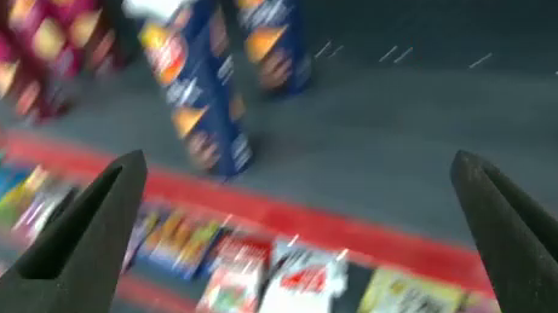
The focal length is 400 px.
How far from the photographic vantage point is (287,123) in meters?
0.49

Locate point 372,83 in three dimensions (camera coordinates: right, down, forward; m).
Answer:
(0.123, -0.094, 0.534)

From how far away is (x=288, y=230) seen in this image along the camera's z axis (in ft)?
1.35

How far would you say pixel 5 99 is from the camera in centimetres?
68.1

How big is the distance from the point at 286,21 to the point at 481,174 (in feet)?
1.31

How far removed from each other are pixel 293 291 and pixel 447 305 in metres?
0.27

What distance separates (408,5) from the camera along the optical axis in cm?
53.6

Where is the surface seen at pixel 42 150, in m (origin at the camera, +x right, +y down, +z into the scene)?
(-0.343, -0.008, 0.575)

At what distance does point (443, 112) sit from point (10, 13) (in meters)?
0.56

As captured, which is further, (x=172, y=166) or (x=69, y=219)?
(x=172, y=166)

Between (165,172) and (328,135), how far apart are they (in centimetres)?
19.6

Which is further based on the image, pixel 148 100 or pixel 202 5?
pixel 148 100

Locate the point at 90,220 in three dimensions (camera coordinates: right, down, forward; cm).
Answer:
(-4.6, 1.6, 9.7)

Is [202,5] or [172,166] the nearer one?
[202,5]

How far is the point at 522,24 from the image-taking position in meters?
0.49

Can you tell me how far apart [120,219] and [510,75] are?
53.1 centimetres

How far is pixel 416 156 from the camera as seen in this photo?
422 millimetres

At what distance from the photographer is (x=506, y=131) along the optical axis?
1.420 ft

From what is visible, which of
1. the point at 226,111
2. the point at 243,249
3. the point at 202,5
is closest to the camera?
the point at 202,5

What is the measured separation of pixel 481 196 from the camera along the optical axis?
0.11 metres

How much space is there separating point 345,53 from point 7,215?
993 millimetres

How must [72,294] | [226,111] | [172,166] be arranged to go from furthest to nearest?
[172,166] → [226,111] → [72,294]

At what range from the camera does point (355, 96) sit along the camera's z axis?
520 millimetres
